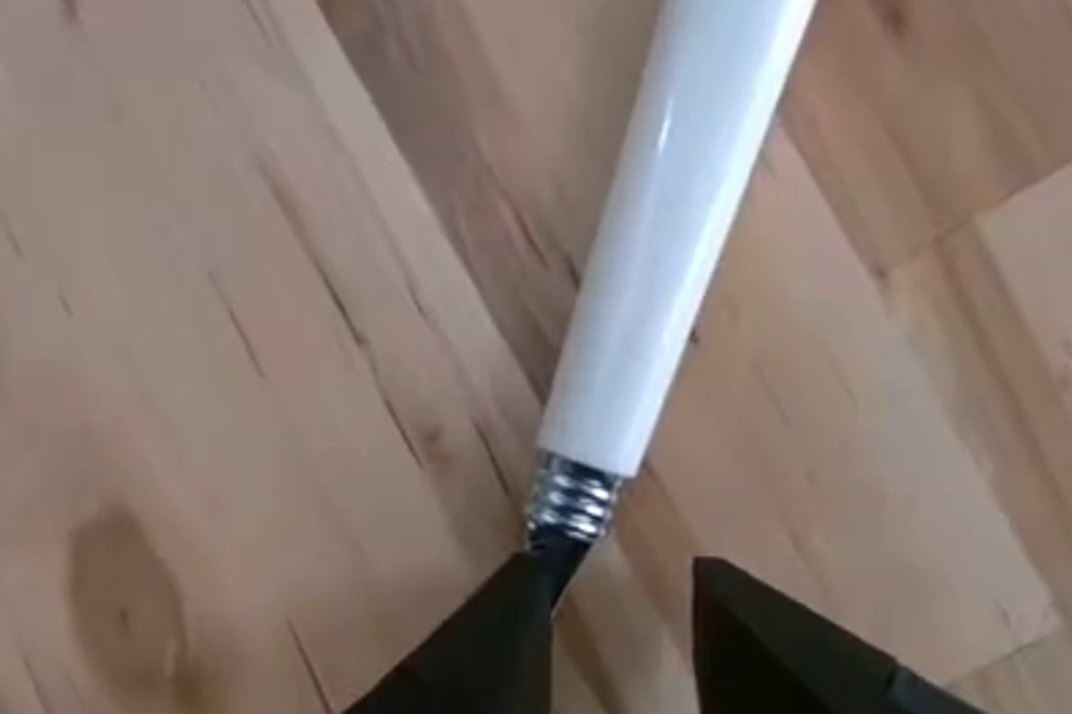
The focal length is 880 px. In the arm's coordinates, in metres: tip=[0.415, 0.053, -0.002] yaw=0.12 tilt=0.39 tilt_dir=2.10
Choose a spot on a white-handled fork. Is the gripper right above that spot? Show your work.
White-handled fork: at (690, 207)
Going straight down, the gripper lands at: (635, 580)
Error right in the picture: about 0.006 m
Error up in the picture: about 0.046 m
Picture right, in the arm's axes = (cos(yaw), sin(yaw)) = (cos(0.12), sin(0.12)) = (0.993, 0.120)
Picture up, in the arm's axes = (-sin(yaw), cos(yaw)) = (-0.120, 0.993)
Move = error right * picture right + error up * picture up = 0.006 * (0.993, 0.120) + 0.046 * (-0.120, 0.993) = (0.000, 0.046) m
Goal = tip + move = (0.415, 0.053) + (0.000, 0.046) = (0.415, 0.099) m
Length of the move = sqrt(0.000^2 + 0.046^2) = 0.046 m
Lined up (within 0.02 m)? 0.046 >= 0.02, so no
